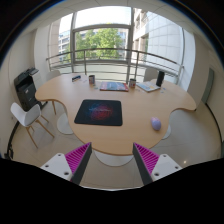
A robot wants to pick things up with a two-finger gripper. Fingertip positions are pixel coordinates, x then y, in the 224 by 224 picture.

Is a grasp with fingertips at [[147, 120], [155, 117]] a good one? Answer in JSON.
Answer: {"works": false, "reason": "slips"}

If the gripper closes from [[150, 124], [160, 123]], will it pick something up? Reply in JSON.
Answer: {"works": true}

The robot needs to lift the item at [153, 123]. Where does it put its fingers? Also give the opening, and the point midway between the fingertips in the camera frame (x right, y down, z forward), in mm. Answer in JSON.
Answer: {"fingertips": [[151, 128], [161, 126]], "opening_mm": 85, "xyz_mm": [278, 95, 487]}

